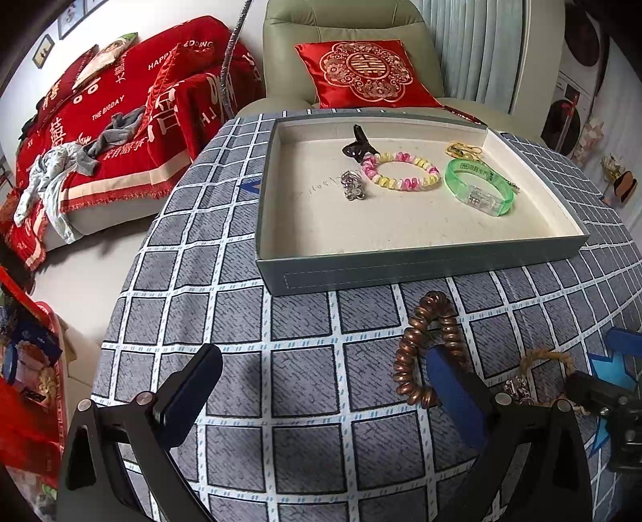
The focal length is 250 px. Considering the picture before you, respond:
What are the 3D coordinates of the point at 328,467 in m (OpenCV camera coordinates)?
(0.002, 0.092, 0.092)

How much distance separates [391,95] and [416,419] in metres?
0.823

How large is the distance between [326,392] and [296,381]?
0.055 ft

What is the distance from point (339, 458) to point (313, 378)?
1.75 inches

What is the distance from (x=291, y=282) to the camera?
5.29 inches

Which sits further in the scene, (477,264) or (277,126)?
(277,126)

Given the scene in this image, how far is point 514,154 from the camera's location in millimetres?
213

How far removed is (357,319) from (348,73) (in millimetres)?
796

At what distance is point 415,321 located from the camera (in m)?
0.115

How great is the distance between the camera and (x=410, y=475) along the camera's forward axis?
8.5 cm

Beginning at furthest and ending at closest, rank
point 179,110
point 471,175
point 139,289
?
point 179,110, point 471,175, point 139,289

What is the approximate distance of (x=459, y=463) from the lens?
3.33 inches

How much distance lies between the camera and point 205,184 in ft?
0.739

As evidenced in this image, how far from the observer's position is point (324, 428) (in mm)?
104

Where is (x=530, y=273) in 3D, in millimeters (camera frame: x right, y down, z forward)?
(166, -1, 147)

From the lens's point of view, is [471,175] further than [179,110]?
No

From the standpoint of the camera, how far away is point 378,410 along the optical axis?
10.7 centimetres

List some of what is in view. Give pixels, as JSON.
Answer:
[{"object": "brown coiled bracelet", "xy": [422, 342]}]
